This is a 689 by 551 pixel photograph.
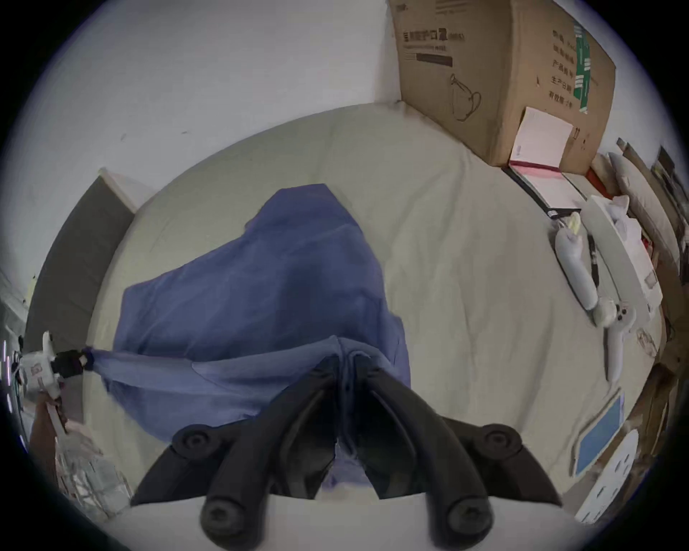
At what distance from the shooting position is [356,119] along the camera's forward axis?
1.711 ft

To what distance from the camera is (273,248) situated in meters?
0.28

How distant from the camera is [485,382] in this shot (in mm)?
158

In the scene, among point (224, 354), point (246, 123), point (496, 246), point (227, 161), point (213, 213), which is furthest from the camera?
point (246, 123)

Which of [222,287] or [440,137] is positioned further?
[440,137]

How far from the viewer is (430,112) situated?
47.2 centimetres

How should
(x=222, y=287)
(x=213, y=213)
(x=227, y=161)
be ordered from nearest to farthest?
(x=222, y=287)
(x=213, y=213)
(x=227, y=161)

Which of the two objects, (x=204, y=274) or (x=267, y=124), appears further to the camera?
(x=267, y=124)

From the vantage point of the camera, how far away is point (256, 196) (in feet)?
1.23

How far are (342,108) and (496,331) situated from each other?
2.859 ft

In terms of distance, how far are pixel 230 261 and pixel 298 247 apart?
4.60 inches

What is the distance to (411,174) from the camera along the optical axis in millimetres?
329

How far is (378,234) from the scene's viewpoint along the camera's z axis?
270mm

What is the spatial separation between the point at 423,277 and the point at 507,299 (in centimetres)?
11.3

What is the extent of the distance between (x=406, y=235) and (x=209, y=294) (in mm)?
300

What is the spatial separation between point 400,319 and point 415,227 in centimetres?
13.3

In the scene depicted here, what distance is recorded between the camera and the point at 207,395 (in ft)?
0.59

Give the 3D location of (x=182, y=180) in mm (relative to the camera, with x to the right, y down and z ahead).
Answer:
(-679, -398, 615)

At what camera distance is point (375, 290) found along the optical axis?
0.22 m

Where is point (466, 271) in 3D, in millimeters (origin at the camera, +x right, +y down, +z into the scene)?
(150, -6, 222)

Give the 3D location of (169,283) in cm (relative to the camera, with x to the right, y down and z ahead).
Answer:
(-33.4, 1.5, 29.6)

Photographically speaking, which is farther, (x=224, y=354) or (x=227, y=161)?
(x=227, y=161)

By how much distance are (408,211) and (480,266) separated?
131mm
